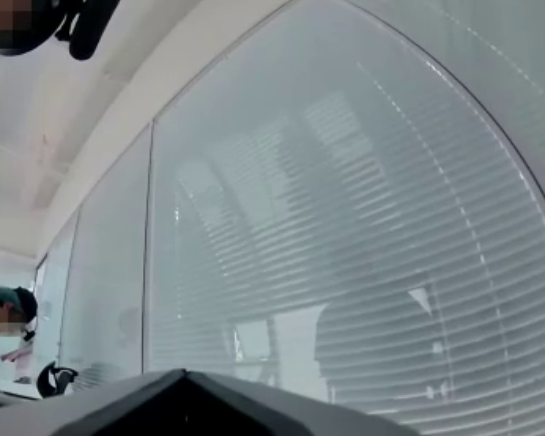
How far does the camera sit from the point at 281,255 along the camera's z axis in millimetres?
557

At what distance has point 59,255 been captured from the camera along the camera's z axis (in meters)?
1.50

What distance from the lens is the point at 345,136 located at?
1.939ft

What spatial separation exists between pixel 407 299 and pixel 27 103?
299.1 cm

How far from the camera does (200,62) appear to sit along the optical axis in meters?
1.13

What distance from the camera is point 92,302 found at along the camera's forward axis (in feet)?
3.04

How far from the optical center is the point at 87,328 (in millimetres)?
877

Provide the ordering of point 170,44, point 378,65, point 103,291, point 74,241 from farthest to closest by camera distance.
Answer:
1. point 170,44
2. point 74,241
3. point 103,291
4. point 378,65

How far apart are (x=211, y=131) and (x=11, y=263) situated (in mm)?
3250

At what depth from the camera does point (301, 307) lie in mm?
490

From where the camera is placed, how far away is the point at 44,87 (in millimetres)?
1442

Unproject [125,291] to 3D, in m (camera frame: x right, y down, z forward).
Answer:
(-0.588, 0.296, 0.805)

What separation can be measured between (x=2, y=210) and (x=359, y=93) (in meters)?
3.91

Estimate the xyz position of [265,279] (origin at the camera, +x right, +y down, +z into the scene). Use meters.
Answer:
(-0.013, 0.142, 0.553)

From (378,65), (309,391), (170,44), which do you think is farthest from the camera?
(170,44)

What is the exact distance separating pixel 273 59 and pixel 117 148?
1165 mm

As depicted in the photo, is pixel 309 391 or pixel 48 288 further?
pixel 48 288

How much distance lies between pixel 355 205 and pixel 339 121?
0.23m

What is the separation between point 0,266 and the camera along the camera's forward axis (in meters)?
1.65

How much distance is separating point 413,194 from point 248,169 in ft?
1.40

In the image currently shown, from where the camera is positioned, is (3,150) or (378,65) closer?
(378,65)

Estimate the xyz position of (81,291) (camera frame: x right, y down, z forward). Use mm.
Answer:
(-1102, 417, 1044)

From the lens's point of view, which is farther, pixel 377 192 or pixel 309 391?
pixel 377 192
